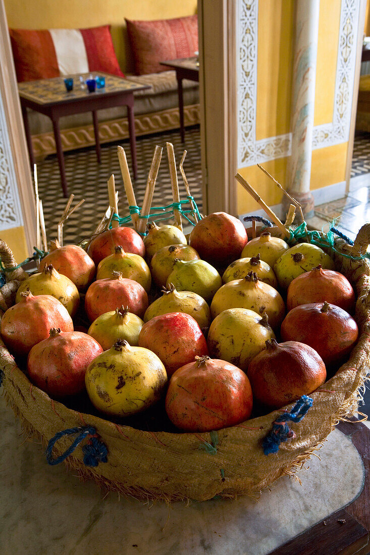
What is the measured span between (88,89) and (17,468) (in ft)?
11.8

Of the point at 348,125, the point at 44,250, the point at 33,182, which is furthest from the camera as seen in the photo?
the point at 348,125

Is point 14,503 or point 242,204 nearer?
point 14,503

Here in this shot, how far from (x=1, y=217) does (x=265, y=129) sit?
5.42 feet

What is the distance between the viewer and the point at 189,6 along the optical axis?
596cm

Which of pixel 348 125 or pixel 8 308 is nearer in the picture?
pixel 8 308

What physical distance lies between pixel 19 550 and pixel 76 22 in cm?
578

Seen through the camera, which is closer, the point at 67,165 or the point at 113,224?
the point at 113,224

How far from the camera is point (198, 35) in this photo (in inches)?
107

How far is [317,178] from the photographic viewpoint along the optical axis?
344cm

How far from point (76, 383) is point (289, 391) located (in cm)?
31

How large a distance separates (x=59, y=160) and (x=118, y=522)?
3.51 metres

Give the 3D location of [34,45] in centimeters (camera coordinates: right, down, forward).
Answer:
(-149, -230, 483)

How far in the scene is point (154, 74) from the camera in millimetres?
5492

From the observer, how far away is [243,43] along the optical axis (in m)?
2.66

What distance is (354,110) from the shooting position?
337cm

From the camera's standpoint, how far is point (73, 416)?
64 centimetres

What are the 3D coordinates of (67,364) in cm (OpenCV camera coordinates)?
(-18, 13, 73)

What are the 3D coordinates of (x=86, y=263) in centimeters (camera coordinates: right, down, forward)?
(-22, -3, 106)

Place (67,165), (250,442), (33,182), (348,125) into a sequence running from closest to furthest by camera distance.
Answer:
1. (250,442)
2. (33,182)
3. (348,125)
4. (67,165)

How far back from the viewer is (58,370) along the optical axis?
724 millimetres

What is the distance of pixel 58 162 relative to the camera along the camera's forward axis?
3775 millimetres

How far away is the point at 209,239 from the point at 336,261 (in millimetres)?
283
